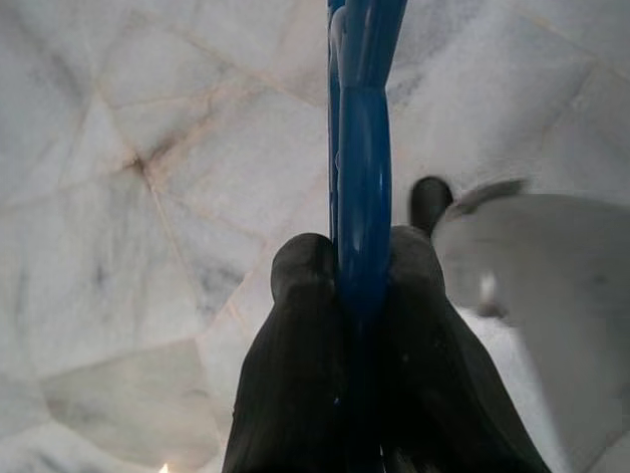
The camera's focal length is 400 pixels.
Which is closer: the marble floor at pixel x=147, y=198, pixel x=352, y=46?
pixel x=352, y=46
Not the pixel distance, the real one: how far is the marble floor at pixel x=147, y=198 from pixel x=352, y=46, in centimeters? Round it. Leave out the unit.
68
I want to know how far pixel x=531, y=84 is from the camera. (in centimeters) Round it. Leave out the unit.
57
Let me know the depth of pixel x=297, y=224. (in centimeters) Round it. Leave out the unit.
64
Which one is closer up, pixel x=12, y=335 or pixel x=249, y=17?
pixel x=249, y=17
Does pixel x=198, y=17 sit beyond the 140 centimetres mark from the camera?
No.
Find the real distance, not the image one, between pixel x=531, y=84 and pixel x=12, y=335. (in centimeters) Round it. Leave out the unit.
100
